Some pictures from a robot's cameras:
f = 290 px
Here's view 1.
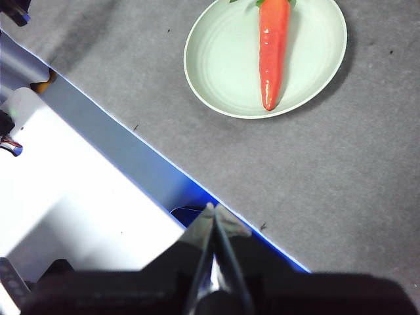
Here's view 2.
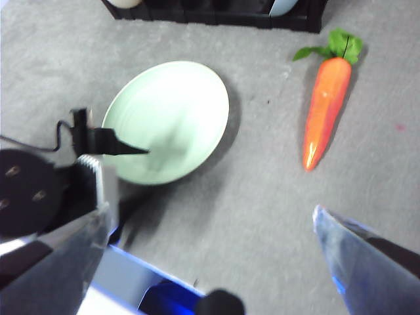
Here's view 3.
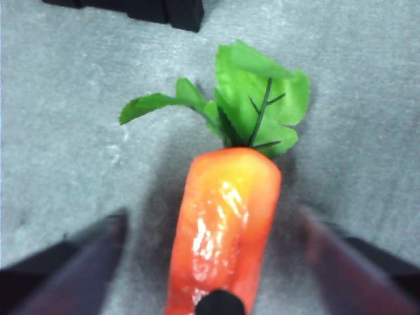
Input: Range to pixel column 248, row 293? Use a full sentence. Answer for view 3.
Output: Measured from the camera, pixel column 248, row 293 is 11.0cm away.
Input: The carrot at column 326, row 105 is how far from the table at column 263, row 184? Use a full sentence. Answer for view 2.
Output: The straight-line distance between the table at column 263, row 184 and the carrot at column 326, row 105 is 11.9cm.
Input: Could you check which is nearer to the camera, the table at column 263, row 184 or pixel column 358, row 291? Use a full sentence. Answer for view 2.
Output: In the depth comparison of the table at column 263, row 184 and pixel column 358, row 291, the closer one is pixel column 358, row 291.
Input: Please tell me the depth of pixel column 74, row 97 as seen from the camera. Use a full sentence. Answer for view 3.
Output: Pixel column 74, row 97 has a depth from the camera of 16.4cm.
